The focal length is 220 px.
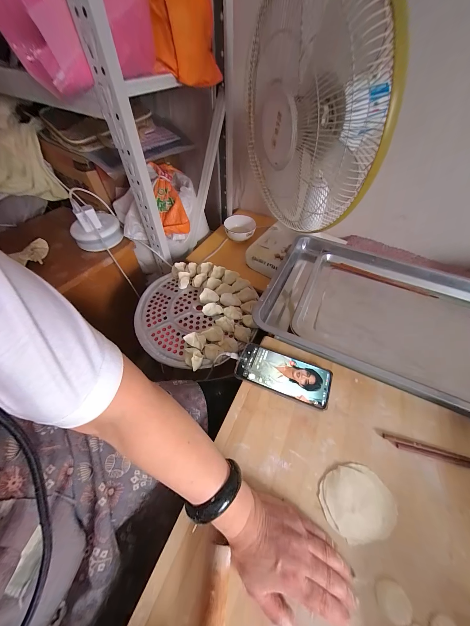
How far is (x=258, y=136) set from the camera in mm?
625

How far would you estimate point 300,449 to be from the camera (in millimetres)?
341

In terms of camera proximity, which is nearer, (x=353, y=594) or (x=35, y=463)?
(x=35, y=463)

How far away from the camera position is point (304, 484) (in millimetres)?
315

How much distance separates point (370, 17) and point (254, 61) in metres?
0.402

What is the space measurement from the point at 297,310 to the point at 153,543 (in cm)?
48.4

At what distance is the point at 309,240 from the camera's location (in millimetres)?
664

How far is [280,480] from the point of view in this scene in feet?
1.042

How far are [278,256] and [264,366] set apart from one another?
15.81 inches

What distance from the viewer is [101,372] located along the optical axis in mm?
182

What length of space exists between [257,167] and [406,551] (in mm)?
823

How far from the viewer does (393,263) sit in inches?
23.97

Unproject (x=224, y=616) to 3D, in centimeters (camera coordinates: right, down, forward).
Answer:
(-1.1, 32.1, 23.6)

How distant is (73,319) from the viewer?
7.00 inches

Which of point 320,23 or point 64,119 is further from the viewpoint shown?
point 64,119

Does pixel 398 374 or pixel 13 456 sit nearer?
pixel 13 456

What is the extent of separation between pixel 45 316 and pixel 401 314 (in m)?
0.627

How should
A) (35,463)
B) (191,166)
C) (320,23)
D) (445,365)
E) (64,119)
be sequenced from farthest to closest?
(191,166), (64,119), (445,365), (320,23), (35,463)

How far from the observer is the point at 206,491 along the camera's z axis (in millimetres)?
238

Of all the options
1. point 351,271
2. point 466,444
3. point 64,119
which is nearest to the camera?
point 466,444

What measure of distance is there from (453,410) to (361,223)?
2.050ft

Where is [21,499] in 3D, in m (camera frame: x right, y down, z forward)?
(-0.225, 0.196, 0.234)

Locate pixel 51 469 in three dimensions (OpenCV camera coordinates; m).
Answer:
(-0.224, 0.191, 0.272)
